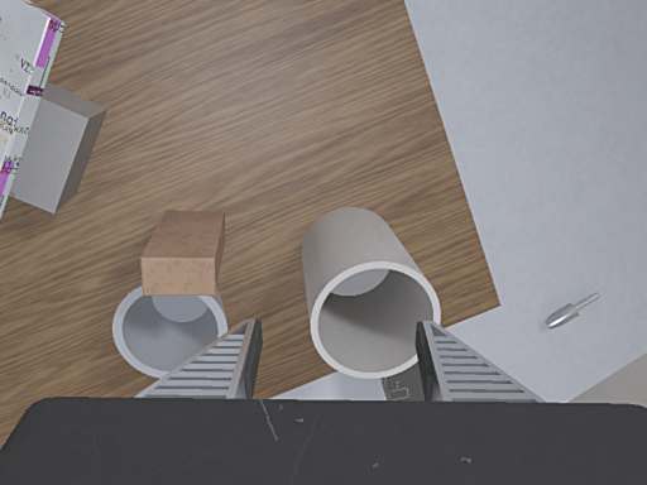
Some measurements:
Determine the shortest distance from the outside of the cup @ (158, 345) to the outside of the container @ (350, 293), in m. 0.045
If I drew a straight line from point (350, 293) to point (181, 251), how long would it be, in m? 0.120
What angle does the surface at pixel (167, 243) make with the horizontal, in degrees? 90
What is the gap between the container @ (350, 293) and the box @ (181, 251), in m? 0.044
